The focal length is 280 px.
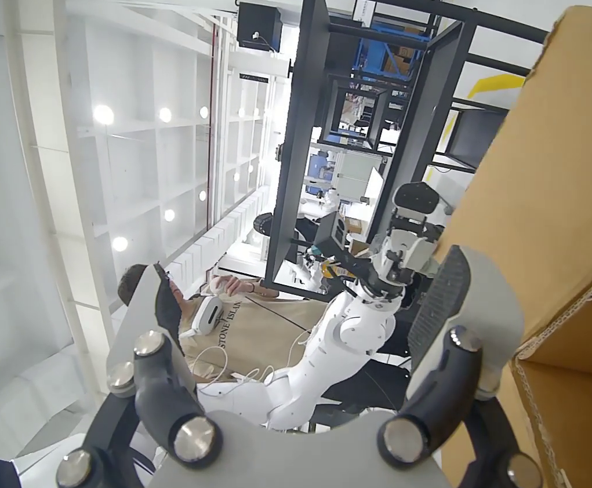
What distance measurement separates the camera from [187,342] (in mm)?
1075

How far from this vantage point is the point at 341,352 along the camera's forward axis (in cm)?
48.3

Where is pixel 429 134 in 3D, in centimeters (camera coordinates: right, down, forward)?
(30.7, -24.8, 61.2)

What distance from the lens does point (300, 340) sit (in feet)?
3.284

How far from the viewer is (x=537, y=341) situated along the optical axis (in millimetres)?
193

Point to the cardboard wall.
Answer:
(588,191)

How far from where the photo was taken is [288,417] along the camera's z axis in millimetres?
564

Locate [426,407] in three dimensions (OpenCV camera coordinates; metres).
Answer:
(0.030, 0.038, 0.063)

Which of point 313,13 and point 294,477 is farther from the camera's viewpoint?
point 313,13

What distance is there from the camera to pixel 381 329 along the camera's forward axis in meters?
0.429

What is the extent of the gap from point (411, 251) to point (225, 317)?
91.4 cm

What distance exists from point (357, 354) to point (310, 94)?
72.0 centimetres

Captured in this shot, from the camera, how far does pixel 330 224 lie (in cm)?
38.3

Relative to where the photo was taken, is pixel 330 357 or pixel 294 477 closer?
pixel 294 477

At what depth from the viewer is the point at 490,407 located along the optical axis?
0.245 ft

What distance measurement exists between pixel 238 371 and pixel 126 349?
990 millimetres

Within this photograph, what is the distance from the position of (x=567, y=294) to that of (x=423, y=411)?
18.2 centimetres

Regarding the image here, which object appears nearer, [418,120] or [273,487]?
[273,487]
